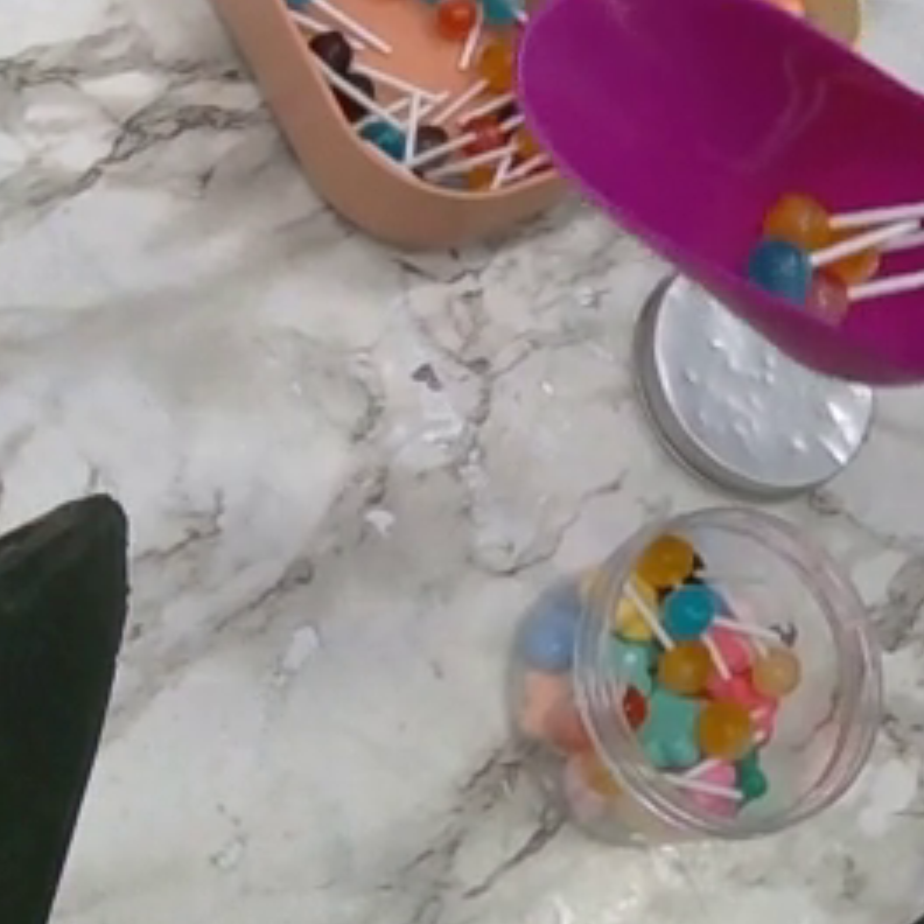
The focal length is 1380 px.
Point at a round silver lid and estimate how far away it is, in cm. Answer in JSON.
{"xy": [764, 425], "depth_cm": 43.6}
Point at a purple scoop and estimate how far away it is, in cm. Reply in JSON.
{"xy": [687, 103], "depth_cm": 26.2}
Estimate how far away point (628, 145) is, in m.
0.254
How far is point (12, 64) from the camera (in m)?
0.382
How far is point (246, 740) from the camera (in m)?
0.348
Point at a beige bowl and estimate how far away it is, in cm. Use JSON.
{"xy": [390, 204], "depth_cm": 38.6}
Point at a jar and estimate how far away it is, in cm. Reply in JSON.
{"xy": [694, 680], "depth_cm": 36.2}
